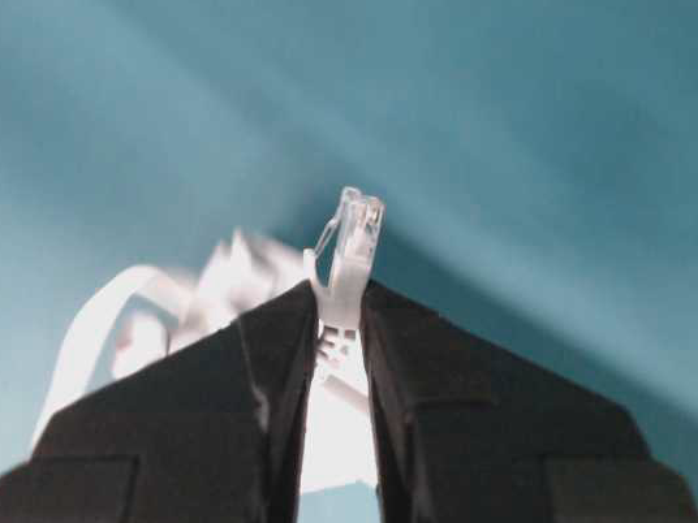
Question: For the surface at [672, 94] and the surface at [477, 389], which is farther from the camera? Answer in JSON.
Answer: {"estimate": "surface at [672, 94]"}

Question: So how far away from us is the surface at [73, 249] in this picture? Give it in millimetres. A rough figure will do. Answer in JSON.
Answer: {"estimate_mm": 253}

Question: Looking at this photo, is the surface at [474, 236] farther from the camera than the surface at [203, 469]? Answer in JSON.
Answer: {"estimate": true}

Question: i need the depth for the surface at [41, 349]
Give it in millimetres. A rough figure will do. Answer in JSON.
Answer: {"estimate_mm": 256}

